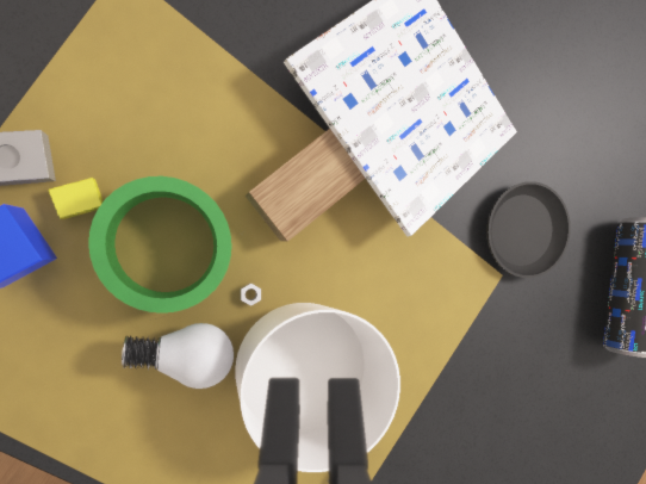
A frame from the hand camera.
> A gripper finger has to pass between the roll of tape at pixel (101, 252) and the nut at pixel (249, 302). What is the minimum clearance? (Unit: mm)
21
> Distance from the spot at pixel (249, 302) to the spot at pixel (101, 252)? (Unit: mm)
121
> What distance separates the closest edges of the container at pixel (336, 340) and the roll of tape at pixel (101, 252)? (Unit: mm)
47
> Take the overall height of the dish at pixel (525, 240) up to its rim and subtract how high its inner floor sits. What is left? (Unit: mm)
11
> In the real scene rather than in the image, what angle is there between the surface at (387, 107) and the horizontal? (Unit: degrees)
13
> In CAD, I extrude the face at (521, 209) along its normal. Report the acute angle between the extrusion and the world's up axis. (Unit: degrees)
0
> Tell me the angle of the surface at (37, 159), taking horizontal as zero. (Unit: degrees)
0
